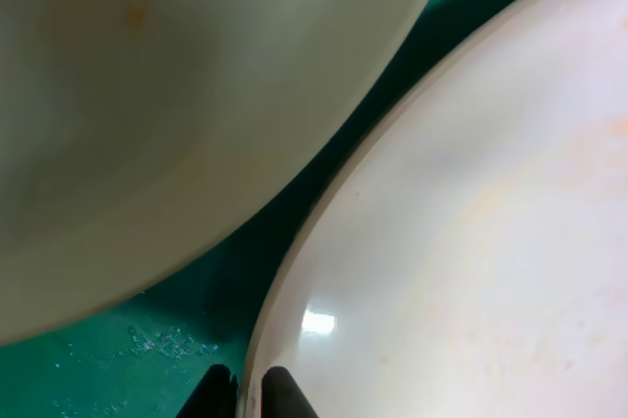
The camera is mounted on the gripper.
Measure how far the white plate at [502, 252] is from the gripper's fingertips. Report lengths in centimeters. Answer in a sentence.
The Euclidean distance from the gripper fingertips to the white plate at [502, 252] is 6cm.
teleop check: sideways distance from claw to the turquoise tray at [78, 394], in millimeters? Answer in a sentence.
For the fingers to line up with the turquoise tray at [78, 394], the hand should shift 38mm to the left.
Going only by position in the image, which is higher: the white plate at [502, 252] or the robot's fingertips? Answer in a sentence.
In the image, the white plate at [502, 252] appears higher than the robot's fingertips.
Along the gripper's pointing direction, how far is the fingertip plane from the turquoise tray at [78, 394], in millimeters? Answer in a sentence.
The forward offset of the turquoise tray at [78, 394] from the gripper's fingertips along the tool axis is 7mm.
